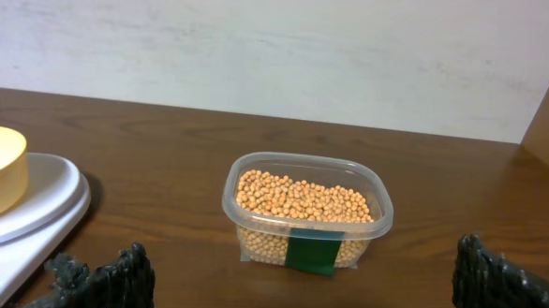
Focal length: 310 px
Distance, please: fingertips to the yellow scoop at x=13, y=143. 320 millimeters
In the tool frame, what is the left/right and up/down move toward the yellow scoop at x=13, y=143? left: 260 millimeters; down: 24 millimeters
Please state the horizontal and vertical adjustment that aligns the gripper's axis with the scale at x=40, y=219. left: 229 millimeters; down: 83 millimeters
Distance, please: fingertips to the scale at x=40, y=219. 287 millimeters
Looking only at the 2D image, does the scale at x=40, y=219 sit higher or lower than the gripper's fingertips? higher
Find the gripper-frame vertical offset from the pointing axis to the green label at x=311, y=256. down: 117 millimeters
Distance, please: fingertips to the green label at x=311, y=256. 188 millimeters
